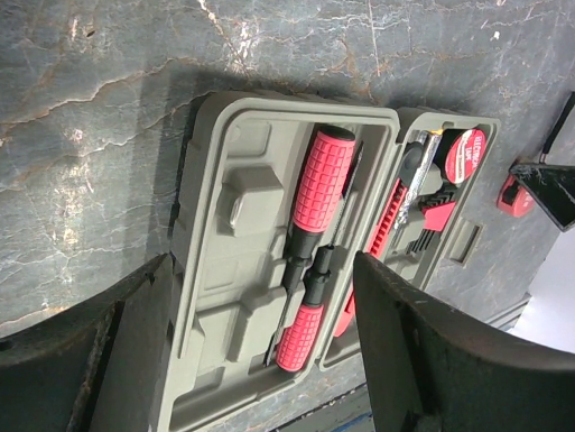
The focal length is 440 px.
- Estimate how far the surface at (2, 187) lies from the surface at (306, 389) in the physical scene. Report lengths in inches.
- It comes to 12.4in.
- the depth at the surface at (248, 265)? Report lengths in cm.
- Depth: 24.5cm.
